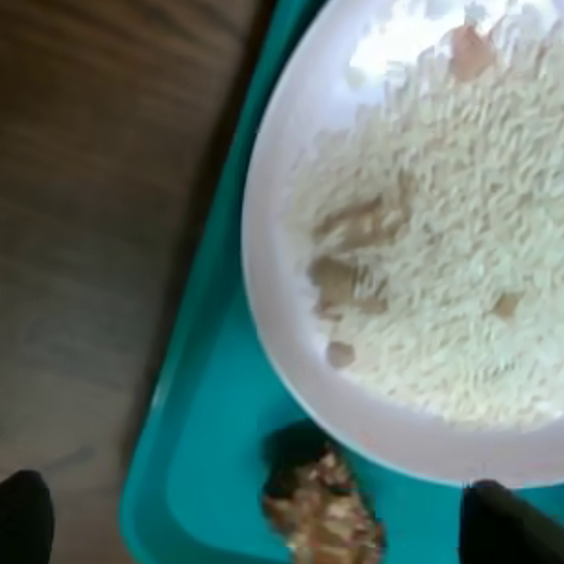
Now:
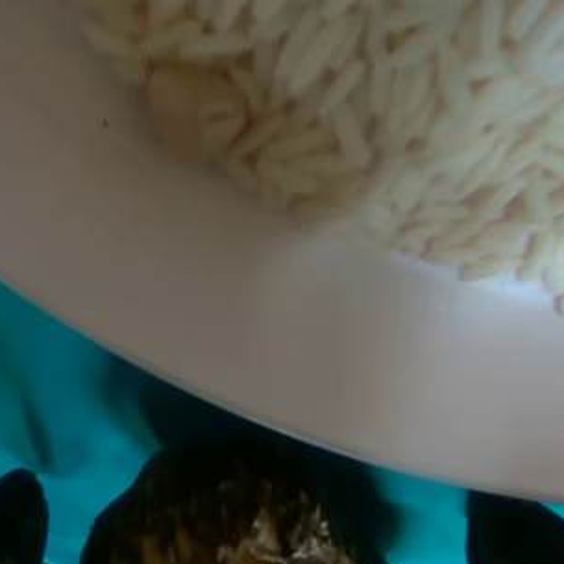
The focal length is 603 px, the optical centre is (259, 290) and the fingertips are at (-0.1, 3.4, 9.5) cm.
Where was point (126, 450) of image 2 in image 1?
[252, 492]
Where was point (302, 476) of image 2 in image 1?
[337, 454]
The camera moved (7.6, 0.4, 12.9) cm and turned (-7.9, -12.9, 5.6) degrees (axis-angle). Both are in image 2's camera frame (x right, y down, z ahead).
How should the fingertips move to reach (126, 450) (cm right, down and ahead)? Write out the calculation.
Same point in image 1: (252, 492)
Lens distortion: small
Without the rotation = (252, 492) rotated by (7.9, 12.9, -5.6) degrees = (403, 400)
Shift in x = 403 - 126 = 277 px
Pixels from centre = 403 - 259 = 144 px
Depth = (focal length * move right - pixels from centre * move ahead) / shift = (603 * 7.6 - 144 * 12.9) / 277 = (4582.8 - 1857.6) / 277 = 2725.2 / 277 = 9.8 cm
Right of the camera = (x - centre x) * depth / focal length = (126 - 259) * 9.8 / 603 = -2.2 cm
Down from the camera = (y - centre y) * depth / focal length = (450 - 290) * 9.8 / 603 = 2.6 cm
From the fingertips = (right, down, depth) - fingertips = (-2.2, 2.6, 9.8) - (-0.1, 3.4, 9.5) = (-2.1, -0.8, 0.3) cm
Between the fingers? maybe
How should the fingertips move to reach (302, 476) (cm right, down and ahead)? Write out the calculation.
Same point in image 1: (337, 454)
Lens distortion: small
Without the rotation = (337, 454) rotated by (7.9, 12.9, -5.6) degrees = (490, 359)
Shift in x = 490 - 302 = 188 px
Pixels from centre = 490 - 259 = 231 px
Depth = (focal length * move right - pixels from centre * move ahead) / shift = (603 * 7.6 - 231 * 12.9) / 188 = (4582.8 - 2979.9) / 188 = 1602.9 / 188 = 8.5 cm
Right of the camera = (x - centre x) * depth / focal length = (302 - 259) * 8.5 / 603 = 0.6 cm
Down from the camera = (y - centre y) * depth / focal length = (476 - 290) * 8.5 / 603 = 2.6 cm
From the fingertips = (right, down, depth) - fingertips = (0.6, 2.6, 8.5) - (-0.1, 3.4, 9.5) = (0.7, -0.8, -1.0) cm
Between the fingers? maybe
